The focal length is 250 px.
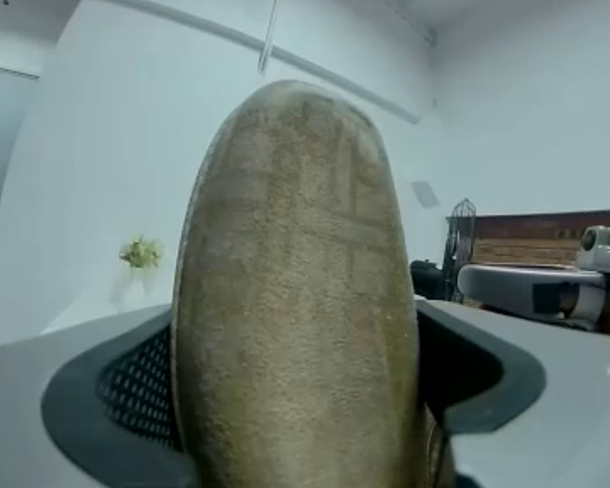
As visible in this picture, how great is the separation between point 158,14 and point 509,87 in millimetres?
2075

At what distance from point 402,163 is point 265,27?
3.931ft

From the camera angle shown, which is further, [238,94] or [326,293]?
[238,94]

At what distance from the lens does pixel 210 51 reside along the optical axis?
37.41 inches

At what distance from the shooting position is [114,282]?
2.994 ft

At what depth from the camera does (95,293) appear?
2.890 feet

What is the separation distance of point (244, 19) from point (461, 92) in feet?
5.071

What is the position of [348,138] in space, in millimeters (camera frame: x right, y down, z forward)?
(15, -35, 80)

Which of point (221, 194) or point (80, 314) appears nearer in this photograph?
point (221, 194)

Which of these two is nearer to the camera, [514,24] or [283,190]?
[283,190]

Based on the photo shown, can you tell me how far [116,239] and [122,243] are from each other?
0.031 meters

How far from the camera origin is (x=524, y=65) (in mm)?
1060

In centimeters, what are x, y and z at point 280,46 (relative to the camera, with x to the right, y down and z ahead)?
(-12.6, -100.5, 105.8)

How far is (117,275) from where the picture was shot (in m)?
0.917

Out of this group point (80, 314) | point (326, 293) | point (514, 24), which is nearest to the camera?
point (326, 293)

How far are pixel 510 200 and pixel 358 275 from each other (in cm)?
168.4

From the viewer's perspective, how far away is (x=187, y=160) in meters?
0.988

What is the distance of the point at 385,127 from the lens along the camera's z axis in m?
1.506

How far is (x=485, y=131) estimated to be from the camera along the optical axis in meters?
1.347

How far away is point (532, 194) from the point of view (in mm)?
1143

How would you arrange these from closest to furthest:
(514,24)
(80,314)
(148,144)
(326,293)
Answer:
(326,293) < (80,314) < (148,144) < (514,24)

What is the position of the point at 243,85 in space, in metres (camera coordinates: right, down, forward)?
(-0.302, -0.753, 1.051)

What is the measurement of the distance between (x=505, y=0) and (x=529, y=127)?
3.492ft
